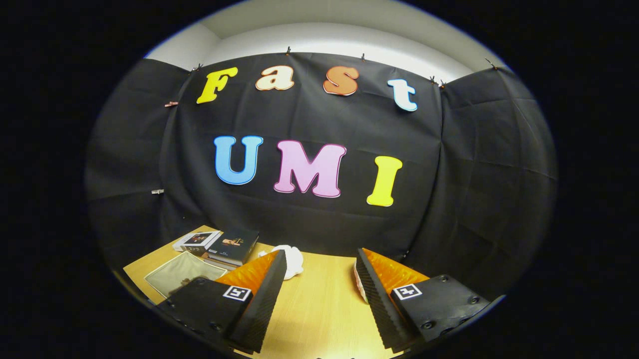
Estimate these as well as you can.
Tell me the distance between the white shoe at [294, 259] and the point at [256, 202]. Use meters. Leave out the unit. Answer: 0.448
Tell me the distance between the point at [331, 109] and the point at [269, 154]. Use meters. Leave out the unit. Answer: 0.438
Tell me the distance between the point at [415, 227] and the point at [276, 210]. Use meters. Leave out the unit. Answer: 0.876
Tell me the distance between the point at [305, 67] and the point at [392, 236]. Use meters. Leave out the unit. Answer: 1.344
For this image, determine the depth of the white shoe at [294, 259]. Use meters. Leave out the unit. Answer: 0.582
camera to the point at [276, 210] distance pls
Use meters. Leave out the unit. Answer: 0.874
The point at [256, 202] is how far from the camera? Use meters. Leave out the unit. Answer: 0.865
